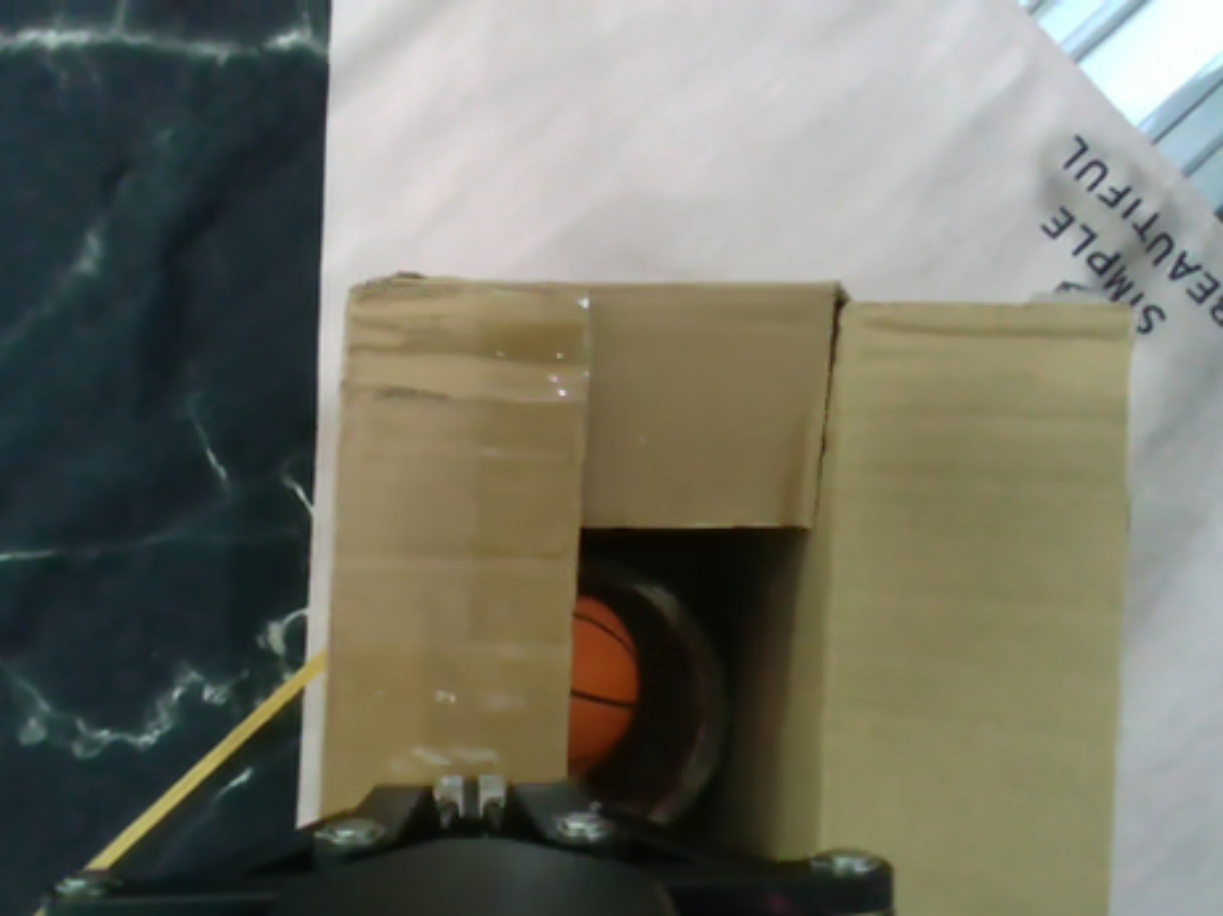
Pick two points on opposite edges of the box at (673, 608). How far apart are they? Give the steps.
Physical span ~ 16.2 cm
Edges: (334, 590), (1118, 632)
Span in the image = sqrt((1118 - 334)**2 + (632 - 590)**2) = 785 px
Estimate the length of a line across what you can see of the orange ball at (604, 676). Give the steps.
Physical span ~ 4.5 cm
Edges: (601, 761), (608, 608)
Span in the image = sqrt((608 - 601)**2 + (761 - 608)**2) = 153 px
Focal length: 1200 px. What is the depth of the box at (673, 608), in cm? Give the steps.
Distance = focal length * physical span / span in the image = 1200 * 16.2 / 785 = 24.8 cm
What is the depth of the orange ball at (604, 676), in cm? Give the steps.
Distance = focal length * physical span / span in the image = 1200 * 4.5 / 153 = 35.3 cm
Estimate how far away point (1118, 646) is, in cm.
24.5
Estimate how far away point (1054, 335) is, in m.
0.26
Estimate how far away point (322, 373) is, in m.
0.40
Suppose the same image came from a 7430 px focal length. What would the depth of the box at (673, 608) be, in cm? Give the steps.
Distance = focal length * physical span / span in the image = 7430 * 16.2 / 785 = 153.3 cm
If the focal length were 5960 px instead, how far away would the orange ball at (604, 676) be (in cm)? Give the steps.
Distance = focal length * physical span / span in the image = 5960 * 4.5 / 153 = 175.3 cm
